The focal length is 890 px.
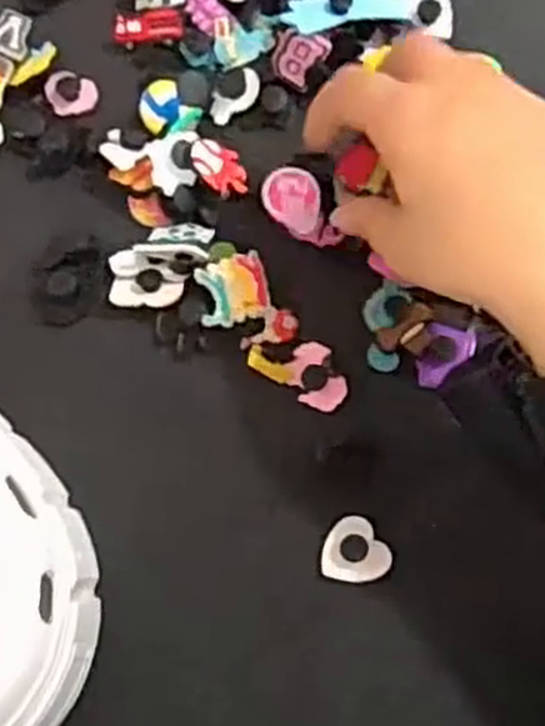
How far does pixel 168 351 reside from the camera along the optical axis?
1.311ft

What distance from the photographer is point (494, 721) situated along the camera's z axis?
33.9 cm

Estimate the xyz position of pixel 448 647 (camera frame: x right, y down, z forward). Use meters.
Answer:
(0.073, 0.118, 0.352)

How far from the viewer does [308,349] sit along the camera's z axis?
1.290ft

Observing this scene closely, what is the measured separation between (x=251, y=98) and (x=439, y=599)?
0.792 feet

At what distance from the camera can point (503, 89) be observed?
0.325 meters

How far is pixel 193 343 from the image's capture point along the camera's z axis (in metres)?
0.400

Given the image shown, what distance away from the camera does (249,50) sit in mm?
435

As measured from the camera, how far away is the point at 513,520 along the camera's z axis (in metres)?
0.350

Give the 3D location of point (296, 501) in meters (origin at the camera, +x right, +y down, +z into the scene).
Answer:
(0.011, 0.060, 0.375)

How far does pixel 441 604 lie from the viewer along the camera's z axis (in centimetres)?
35.6

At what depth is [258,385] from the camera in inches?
15.36

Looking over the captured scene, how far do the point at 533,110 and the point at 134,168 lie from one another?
7.07 inches

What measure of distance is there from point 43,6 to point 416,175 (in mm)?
245

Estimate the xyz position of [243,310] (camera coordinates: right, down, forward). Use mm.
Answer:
(-12, -20, 395)

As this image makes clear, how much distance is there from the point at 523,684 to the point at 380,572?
73mm
